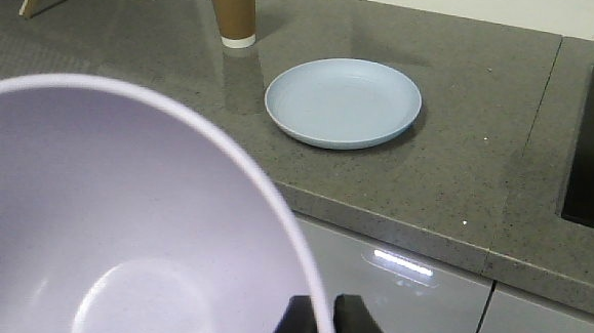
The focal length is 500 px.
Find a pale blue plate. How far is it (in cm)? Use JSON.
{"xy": [333, 103], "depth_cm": 75.2}
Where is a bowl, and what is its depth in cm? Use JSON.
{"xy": [156, 258], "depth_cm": 16.1}
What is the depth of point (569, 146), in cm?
68.5
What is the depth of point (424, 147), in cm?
68.4
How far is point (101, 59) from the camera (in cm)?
86.3
